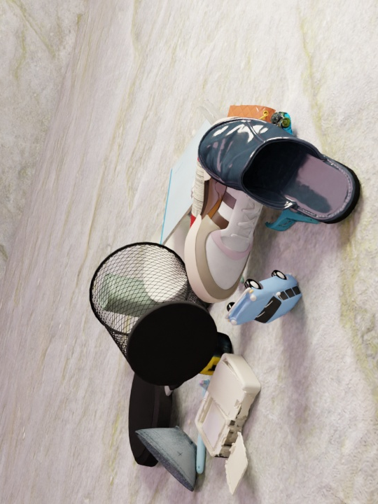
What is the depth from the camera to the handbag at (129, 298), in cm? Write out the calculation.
Edge pixels: (100, 290), (159, 302)
True span parallel to the image plane: about 12.8 cm
Span in pixels = sqrt((159 - 100)^2 + (302 - 290)^2) = 60 px
Focal length: about 640 px
Depth = focal length * true span / span in pixels = 640 * 12.8 / 60 = 136.5 cm
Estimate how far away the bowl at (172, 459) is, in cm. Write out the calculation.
Edge pixels: (139, 429), (192, 490)
True span parallel to the image plane: about 13.7 cm
Span in pixels = sqrt((192 - 139)^2 + (490 - 429)^2) = 81 px
Depth = focal length * true span / span in pixels = 640 * 13.7 / 81 = 108.2 cm
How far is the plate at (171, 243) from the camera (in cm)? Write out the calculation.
Edge pixels: (186, 216), (166, 300)
True span parallel to the image plane: about 16.9 cm
Span in pixels = sqrt((186 - 166)^2 + (300 - 216)^2) = 86 px
Depth = focal length * true span / span in pixels = 640 * 16.9 / 86 = 125.8 cm
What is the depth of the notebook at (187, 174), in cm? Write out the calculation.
Edge pixels: (207, 120), (160, 243)
True span parallel to the image plane: about 26.0 cm
Span in pixels = sqrt((207 - 160)^2 + (243 - 120)^2) = 132 px
Depth = focal length * true span / span in pixels = 640 * 26.0 / 132 = 126.1 cm
